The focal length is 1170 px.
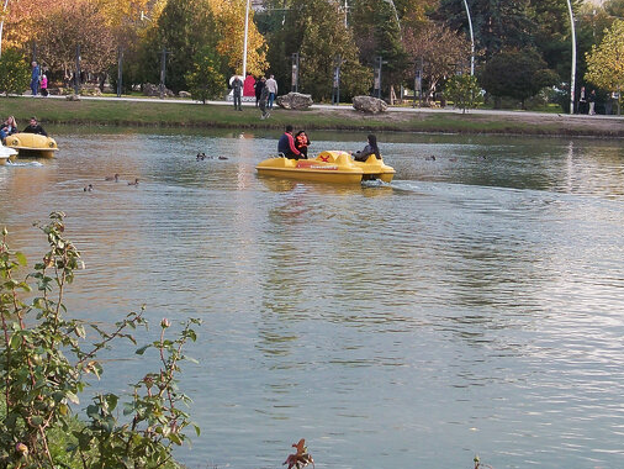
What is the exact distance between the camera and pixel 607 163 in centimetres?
4553

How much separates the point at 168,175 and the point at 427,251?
12.6 m

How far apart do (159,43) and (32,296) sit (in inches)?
2466

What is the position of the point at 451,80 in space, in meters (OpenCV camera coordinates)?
(8.42, -9.25, 70.66)

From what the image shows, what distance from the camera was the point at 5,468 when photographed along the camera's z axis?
7239 millimetres

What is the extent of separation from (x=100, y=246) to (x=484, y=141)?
40351 millimetres

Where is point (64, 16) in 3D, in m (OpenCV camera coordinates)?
(-15.03, -13.20, 70.01)

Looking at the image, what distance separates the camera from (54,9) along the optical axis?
7605 centimetres

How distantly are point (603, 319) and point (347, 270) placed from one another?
422cm

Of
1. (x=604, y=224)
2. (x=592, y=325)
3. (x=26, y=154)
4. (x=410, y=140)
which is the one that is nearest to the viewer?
(x=592, y=325)

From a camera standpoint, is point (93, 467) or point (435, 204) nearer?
point (93, 467)

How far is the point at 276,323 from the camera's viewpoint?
14.2 meters

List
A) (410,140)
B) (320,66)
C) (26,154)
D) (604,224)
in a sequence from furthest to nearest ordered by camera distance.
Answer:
(320,66), (410,140), (26,154), (604,224)

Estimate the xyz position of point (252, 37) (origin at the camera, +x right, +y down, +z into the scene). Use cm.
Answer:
(-390, -1284, 7594)

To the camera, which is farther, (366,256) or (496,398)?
(366,256)

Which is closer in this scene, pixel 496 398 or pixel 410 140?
pixel 496 398

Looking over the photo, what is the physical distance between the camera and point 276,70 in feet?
254

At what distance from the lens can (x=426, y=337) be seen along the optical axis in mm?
13953

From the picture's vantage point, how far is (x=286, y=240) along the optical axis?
21470 mm

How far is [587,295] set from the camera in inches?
690

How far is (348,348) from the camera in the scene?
13.1m

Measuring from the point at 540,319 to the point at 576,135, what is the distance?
51.4m

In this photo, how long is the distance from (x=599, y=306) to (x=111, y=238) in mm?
8125
